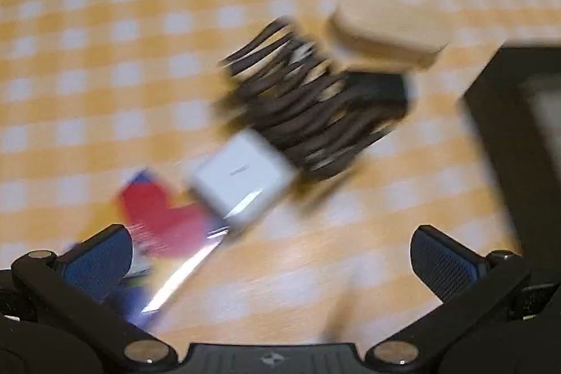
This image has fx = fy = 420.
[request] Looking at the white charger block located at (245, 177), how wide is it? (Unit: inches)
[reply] Roughly 1.9in.
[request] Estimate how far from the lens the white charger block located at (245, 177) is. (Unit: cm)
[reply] Roughly 22.7cm.
